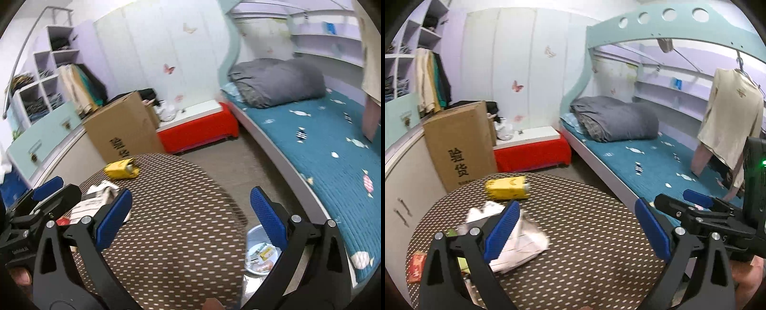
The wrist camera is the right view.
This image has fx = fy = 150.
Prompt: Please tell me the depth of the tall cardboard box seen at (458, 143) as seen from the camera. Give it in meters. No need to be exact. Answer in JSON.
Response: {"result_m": 0.71}

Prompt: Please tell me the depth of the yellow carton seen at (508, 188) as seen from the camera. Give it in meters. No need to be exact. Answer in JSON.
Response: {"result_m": 0.28}

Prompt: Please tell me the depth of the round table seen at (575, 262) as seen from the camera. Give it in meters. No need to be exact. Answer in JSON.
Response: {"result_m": 0.20}

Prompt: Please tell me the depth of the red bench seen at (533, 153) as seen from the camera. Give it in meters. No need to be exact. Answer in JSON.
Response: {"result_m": 1.38}

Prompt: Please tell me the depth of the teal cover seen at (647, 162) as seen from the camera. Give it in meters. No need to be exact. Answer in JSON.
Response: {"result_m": 1.04}

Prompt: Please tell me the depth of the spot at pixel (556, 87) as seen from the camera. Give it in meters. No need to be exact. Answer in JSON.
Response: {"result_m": 1.49}

